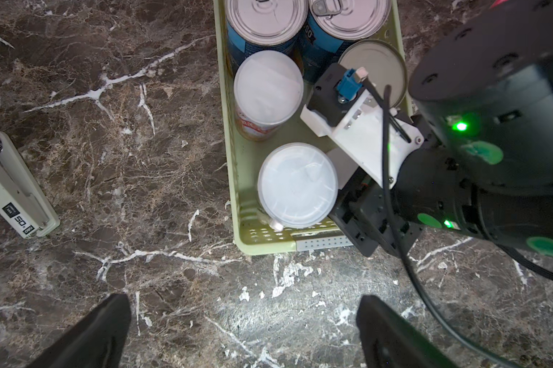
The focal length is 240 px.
(1) Do you know how far the fingertips are from the basket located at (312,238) (cm)? Number only.
Solution: 18.1
(2) Is the gripper going to be short of the white-lidded can located at (297,177) even after moving 7 cm in the direction it points?
Solution: Yes.
(3) gripper to the white-lidded can located at (297,177): go left or go right?
Solution: right
